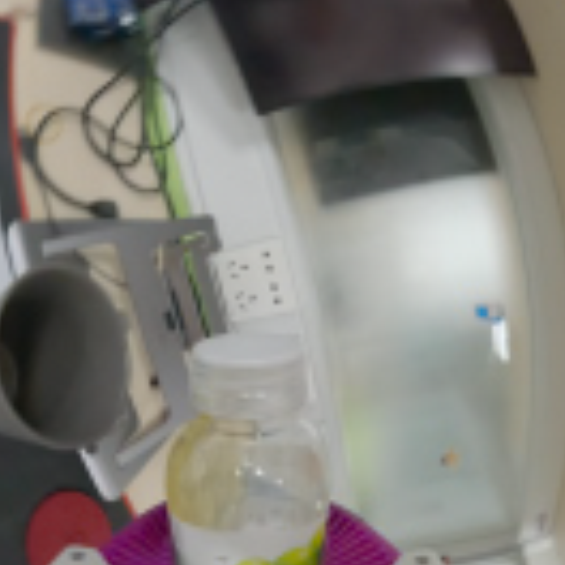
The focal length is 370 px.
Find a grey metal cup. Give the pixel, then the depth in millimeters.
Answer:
(62,348), 186 millimeters

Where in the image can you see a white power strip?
(220, 284)

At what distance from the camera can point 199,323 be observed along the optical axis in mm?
345

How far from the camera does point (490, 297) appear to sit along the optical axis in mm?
398

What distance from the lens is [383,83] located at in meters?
0.329

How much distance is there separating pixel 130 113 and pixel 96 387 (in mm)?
373

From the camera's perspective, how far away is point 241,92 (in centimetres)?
41.2

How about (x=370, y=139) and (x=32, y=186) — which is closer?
(x=32, y=186)

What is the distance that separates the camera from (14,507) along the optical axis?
0.523 ft

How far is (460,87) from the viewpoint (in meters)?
0.369

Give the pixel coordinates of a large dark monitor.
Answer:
[370,2]

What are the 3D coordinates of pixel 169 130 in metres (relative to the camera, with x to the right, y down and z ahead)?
(-0.139, -0.202, 0.440)

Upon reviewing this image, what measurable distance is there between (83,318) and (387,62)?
35.1 cm

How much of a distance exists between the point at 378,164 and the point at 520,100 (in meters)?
0.216

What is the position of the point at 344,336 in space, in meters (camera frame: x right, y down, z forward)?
(0.077, 0.064, 0.453)

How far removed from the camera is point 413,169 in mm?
405

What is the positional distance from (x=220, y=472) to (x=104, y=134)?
0.388 meters

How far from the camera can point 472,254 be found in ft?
1.309

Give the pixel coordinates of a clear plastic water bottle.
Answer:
[246,507]

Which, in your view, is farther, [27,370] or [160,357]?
[160,357]

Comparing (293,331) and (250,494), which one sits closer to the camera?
(250,494)
